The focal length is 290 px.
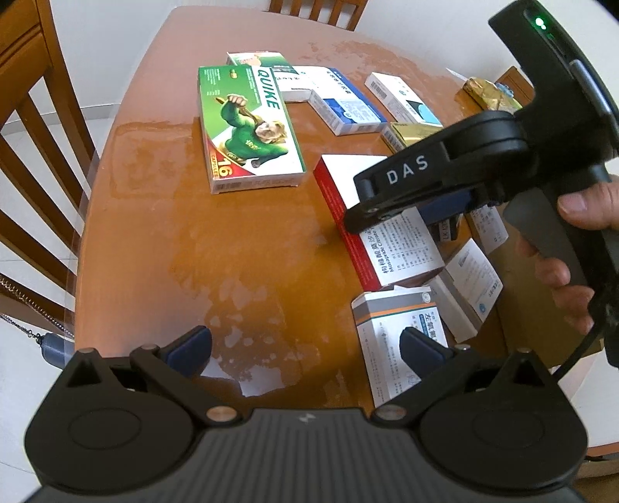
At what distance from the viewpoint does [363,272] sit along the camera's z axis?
20.4 cm

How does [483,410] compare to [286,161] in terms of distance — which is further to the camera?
[286,161]

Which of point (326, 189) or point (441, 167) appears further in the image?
point (326, 189)

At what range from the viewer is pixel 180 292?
0.548 feet

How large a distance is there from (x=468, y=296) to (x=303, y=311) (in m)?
0.142

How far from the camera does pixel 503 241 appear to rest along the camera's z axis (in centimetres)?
24.1

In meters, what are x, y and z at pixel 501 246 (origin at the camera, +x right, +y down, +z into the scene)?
(0.196, -0.012, 0.244)

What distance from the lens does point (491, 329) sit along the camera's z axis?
24.1cm

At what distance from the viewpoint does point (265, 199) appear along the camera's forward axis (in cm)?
21.5

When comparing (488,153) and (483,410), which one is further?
(488,153)

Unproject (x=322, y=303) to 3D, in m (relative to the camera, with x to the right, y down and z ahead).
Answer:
(0.011, 0.030, 0.196)

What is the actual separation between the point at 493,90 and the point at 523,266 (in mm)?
544

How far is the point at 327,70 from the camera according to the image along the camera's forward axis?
308 millimetres

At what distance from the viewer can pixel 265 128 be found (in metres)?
0.208

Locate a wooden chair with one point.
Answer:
[35, 134]

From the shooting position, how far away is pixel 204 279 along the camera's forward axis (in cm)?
17.6

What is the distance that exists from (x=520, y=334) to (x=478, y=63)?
55.80 inches

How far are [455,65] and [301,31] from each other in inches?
42.25
